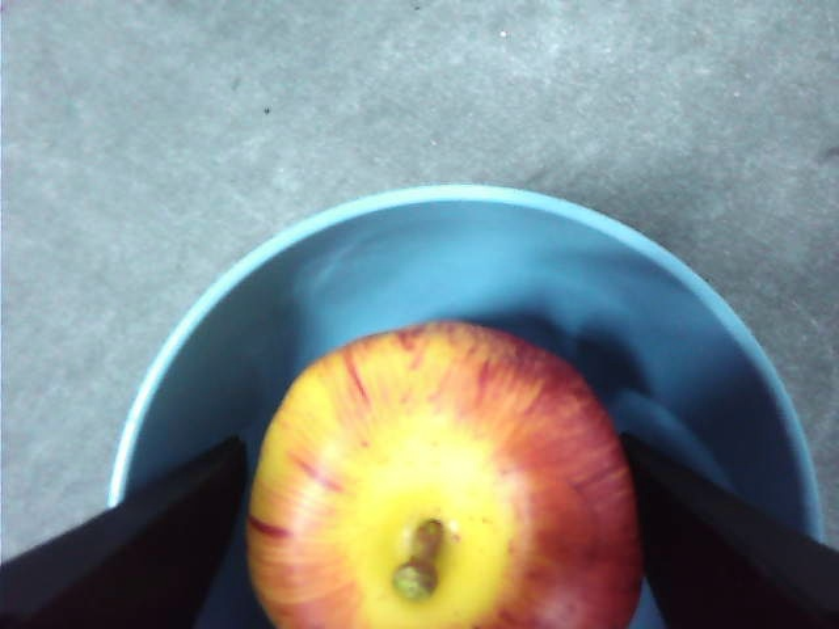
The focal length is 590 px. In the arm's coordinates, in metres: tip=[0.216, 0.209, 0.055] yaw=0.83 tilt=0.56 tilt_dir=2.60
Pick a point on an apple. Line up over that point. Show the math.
Apple: at (438, 485)
Spot straight below the gripper: (434, 454)
Gap right in the picture: about 0.003 m
Gap up in the picture: about -0.002 m
Picture right, in the arm's axes = (cos(yaw), sin(yaw)) = (cos(0.83), sin(0.83)) = (0.675, 0.738)
Picture up, in the arm's axes = (-sin(yaw), cos(yaw)) = (-0.738, 0.675)
Move = gap right * picture right + gap up * picture up = 0.003 * (0.675, 0.738) + (-0.002) * (-0.738, 0.675) = (0.004, 0.001) m
Goal = tip + move = (0.216, 0.209) + (0.004, 0.001) = (0.220, 0.210) m
Distance to move = sqrt(0.004^2 + 0.001^2) = 0.004 m
Lined up to begin with (within 0.02 m)? 0.004 < 0.02, so yes
